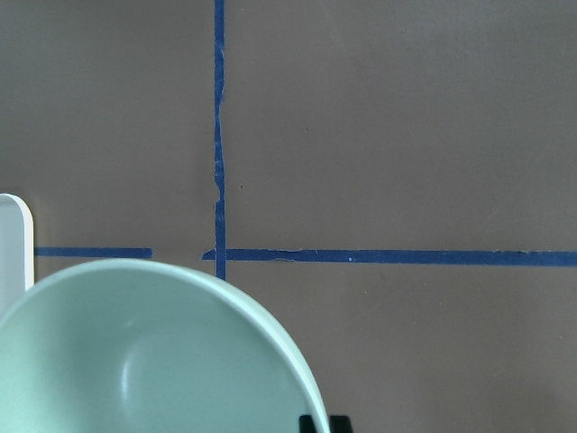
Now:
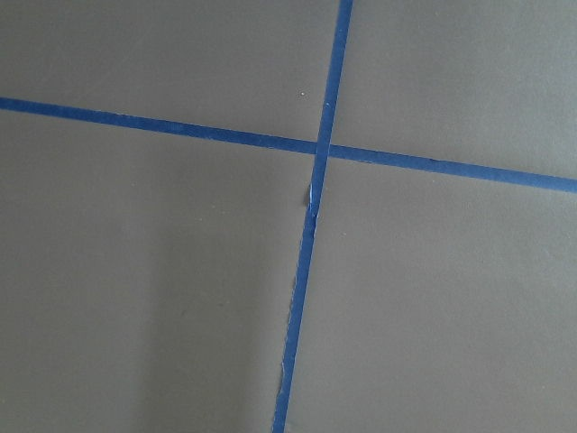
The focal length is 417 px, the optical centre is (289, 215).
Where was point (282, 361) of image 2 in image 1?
out of view
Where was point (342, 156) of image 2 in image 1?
out of view
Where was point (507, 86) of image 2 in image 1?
out of view
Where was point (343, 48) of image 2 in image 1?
out of view
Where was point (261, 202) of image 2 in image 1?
out of view
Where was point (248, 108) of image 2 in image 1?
out of view
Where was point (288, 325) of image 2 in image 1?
out of view
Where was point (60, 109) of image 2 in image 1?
[445, 255]
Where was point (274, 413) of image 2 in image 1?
out of view
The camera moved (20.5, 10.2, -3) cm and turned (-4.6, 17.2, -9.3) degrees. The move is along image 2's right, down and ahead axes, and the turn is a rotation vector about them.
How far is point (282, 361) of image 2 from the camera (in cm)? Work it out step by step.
In image 1: out of view, so can't triangulate
Depth by eye ≈ 34.4 cm
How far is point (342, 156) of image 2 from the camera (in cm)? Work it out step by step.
In image 1: out of view, so can't triangulate
Depth by eye ≈ 33.5 cm
